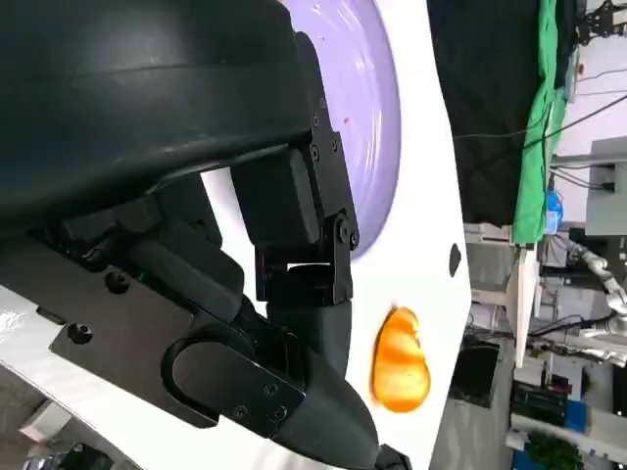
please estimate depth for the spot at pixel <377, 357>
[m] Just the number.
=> 0.402
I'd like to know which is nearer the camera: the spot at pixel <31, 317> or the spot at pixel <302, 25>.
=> spot at pixel <31, 317>
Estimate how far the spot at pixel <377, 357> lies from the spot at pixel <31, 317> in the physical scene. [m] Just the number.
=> 0.326
